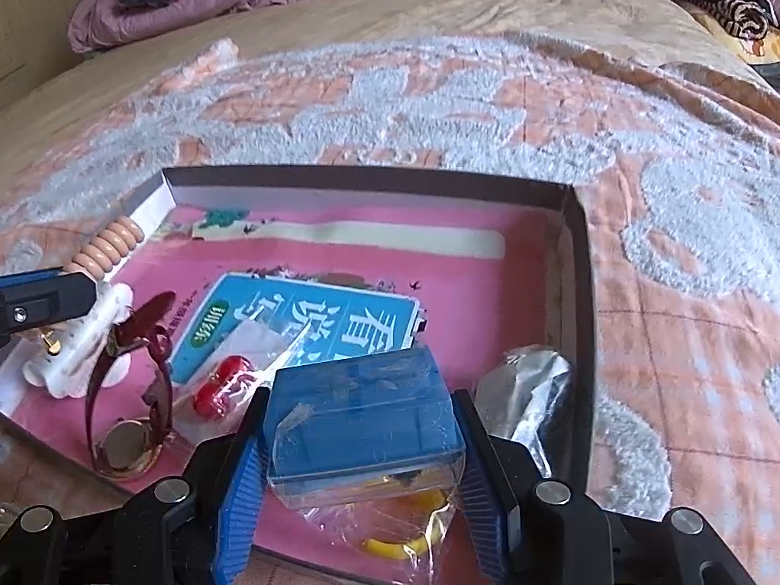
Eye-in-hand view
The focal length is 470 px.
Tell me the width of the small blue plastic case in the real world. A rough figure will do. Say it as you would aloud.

four centimetres

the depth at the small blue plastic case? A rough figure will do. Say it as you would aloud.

ten centimetres

